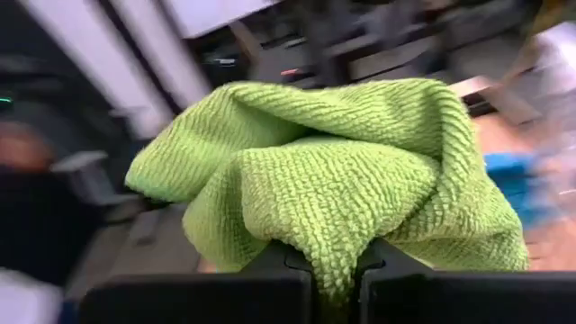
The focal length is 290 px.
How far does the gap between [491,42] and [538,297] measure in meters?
3.45

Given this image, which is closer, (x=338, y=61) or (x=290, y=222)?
(x=290, y=222)

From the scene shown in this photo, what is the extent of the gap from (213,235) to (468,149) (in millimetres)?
87

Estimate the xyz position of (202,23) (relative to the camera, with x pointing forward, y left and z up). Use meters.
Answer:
(3.364, 1.063, 1.602)

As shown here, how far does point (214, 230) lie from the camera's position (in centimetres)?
10.3

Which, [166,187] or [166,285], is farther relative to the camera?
[166,187]

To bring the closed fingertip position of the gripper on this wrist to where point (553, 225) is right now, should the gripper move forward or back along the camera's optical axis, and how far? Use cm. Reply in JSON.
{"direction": "forward", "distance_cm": 34.8}

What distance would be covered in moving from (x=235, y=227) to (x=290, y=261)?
4.5cm

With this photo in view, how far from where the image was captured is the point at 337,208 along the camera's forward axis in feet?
0.24

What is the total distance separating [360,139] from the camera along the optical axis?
0.09 meters

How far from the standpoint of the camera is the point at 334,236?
0.228 ft

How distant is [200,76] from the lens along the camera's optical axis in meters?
3.67

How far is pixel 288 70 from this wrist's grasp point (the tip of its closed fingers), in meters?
1.23

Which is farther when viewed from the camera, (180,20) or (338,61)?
(180,20)

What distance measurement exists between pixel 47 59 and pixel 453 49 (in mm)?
3400

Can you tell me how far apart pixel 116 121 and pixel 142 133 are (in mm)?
212

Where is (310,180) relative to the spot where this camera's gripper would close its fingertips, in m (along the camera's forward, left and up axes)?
(-0.030, 0.006, 0.014)

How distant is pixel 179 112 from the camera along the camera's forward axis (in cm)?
70.0

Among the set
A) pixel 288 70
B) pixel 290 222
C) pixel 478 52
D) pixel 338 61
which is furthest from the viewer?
pixel 478 52

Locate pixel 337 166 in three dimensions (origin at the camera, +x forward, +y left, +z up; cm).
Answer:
(8.1, -1.2, -0.1)

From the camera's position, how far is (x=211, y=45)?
3519mm

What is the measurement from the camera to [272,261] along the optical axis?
63mm

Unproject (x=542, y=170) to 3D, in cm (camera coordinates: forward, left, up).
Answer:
(45.2, -38.7, -1.3)

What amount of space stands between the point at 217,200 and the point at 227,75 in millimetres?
3876

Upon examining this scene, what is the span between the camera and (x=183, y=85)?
362.2 cm

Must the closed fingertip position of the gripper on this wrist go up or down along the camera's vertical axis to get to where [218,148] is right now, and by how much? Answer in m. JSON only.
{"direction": "up", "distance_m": 0.024}

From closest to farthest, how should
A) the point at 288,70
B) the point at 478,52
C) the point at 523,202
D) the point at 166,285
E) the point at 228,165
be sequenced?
the point at 166,285
the point at 228,165
the point at 523,202
the point at 288,70
the point at 478,52
